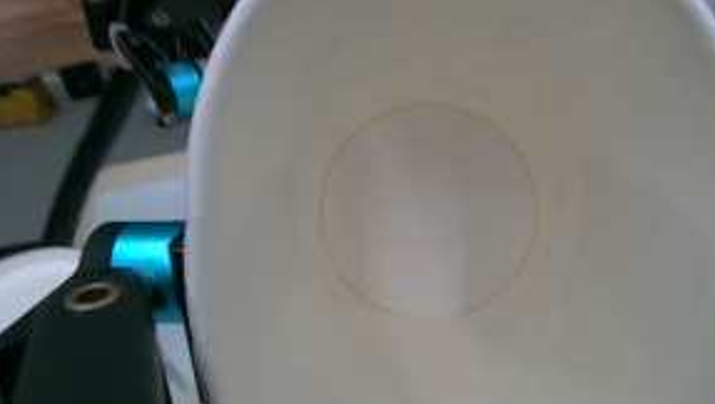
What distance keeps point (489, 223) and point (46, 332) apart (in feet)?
0.24

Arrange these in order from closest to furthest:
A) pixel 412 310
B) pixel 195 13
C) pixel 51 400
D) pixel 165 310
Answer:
1. pixel 51 400
2. pixel 165 310
3. pixel 412 310
4. pixel 195 13

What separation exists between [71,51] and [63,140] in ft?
6.85

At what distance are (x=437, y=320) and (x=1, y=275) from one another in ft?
0.53

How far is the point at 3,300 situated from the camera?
0.18 meters

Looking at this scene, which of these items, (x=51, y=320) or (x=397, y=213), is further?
(x=397, y=213)

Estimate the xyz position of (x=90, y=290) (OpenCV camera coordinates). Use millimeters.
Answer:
(-32, 11, 68)

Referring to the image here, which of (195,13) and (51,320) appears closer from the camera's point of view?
(51,320)

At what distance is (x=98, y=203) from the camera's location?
0.55m

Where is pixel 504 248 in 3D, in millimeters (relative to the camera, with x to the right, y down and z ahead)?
(28, 9, 102)

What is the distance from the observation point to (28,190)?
192.2 centimetres

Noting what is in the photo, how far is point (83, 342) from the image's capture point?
5.9 cm

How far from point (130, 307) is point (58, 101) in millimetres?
2806

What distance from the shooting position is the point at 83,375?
5.5 centimetres

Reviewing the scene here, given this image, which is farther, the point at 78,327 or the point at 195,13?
the point at 195,13

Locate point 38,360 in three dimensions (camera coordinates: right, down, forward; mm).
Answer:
(-32, 16, 56)

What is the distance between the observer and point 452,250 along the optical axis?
0.10 meters

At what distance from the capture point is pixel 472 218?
10.4 cm

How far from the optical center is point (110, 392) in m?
0.05

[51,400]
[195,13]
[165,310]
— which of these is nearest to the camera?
[51,400]

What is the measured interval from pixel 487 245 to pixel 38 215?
1981mm

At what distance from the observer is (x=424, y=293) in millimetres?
104
